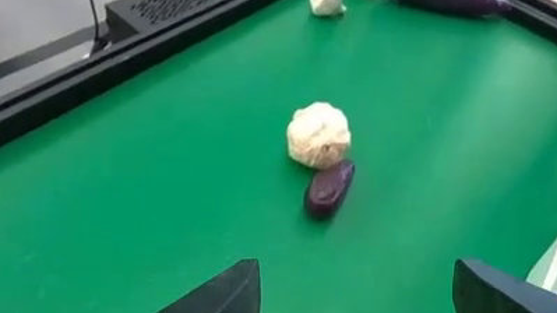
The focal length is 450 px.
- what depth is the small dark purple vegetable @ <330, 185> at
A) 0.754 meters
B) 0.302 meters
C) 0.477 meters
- B
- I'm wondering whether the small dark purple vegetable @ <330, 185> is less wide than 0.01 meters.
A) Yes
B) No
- B
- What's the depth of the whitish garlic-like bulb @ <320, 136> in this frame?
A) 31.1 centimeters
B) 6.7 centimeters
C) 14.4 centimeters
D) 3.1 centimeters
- A
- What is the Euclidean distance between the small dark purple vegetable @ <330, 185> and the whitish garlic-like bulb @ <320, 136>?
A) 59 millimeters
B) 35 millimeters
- B
